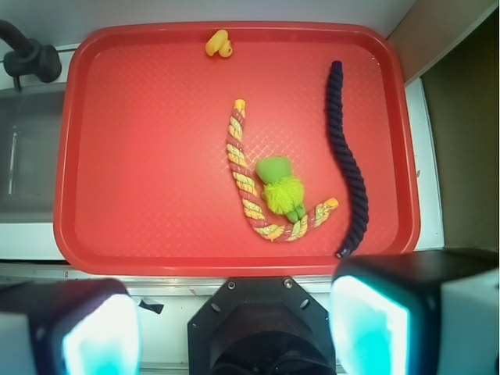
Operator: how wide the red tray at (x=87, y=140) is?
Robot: Approx. 41.0 cm.
